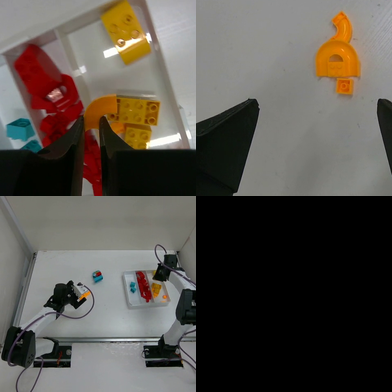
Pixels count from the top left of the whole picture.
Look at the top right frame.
How far is the small orange square plate at (344, 86) laterally from where the fingertips are?
[a] left by 28mm
[b] right by 28mm
b

Give the lateral move that would center the gripper on the orange curl at (342, 27).
[a] left by 26mm
[b] right by 26mm
b

How far ahead along the tool axis is the orange curl at (342, 27) from the TCP?
[a] 68mm
[b] 102mm
b

